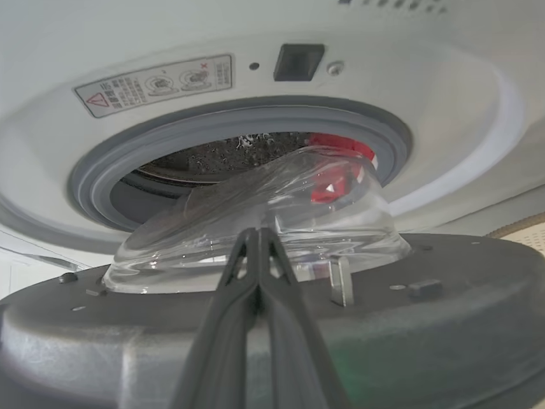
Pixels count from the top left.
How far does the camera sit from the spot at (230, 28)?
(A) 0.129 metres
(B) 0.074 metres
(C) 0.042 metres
(A) 0.129 metres

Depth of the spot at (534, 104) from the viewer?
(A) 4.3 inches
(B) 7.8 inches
(B) 7.8 inches

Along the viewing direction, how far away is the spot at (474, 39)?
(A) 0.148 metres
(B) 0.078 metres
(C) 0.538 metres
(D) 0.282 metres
(A) 0.148 metres

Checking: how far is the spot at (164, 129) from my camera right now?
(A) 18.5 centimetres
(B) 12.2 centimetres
(A) 18.5 centimetres

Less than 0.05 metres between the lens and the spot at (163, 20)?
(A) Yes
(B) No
(B) No

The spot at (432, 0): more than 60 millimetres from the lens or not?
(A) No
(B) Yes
(B) Yes

